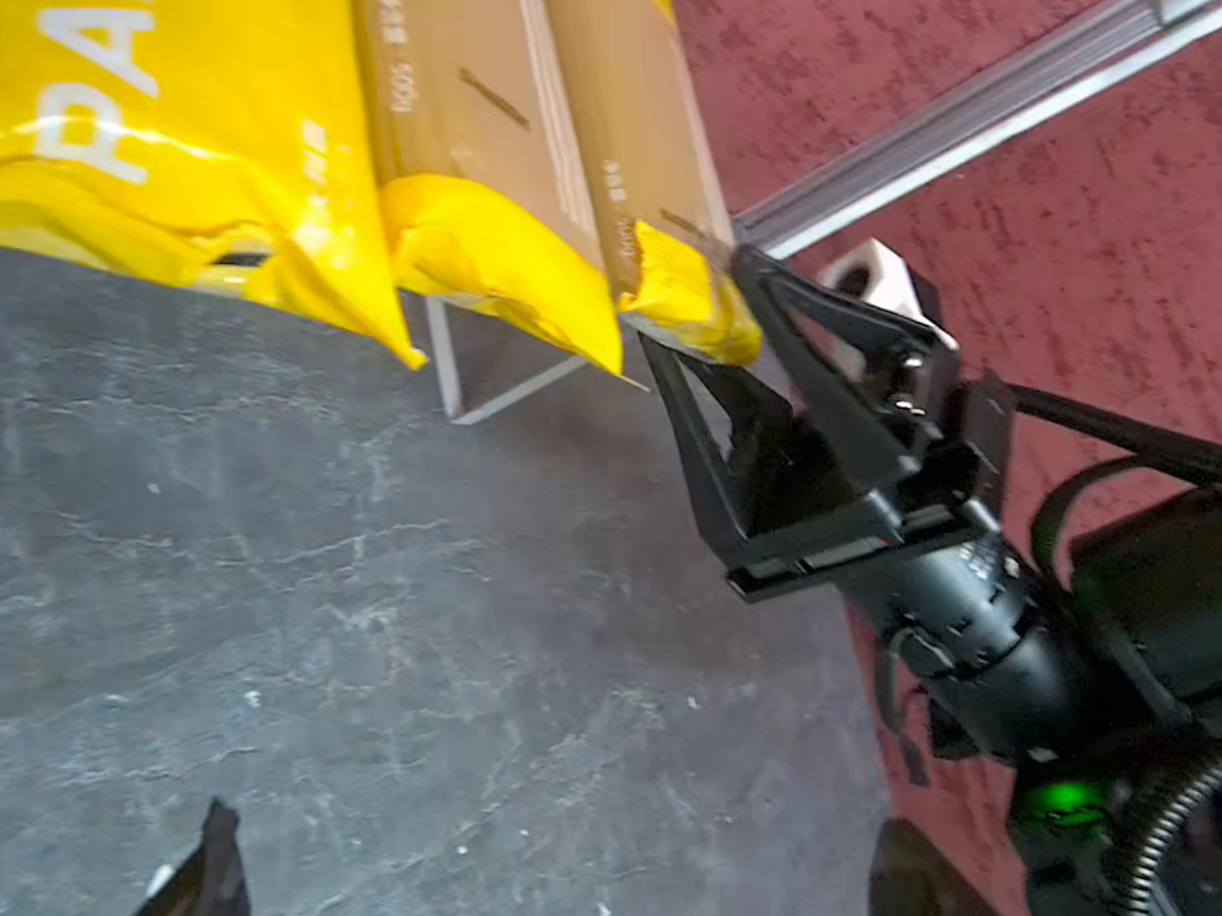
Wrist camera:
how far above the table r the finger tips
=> 21.9 centimeters
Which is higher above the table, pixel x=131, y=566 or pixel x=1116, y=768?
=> Pixel x=1116, y=768
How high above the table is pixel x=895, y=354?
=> 22.2 centimeters
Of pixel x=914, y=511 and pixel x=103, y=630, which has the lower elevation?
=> Pixel x=103, y=630
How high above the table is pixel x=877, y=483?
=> 21.2 centimeters
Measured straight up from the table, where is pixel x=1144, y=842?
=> 23.4 centimeters
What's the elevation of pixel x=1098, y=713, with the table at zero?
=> 23.1 centimeters
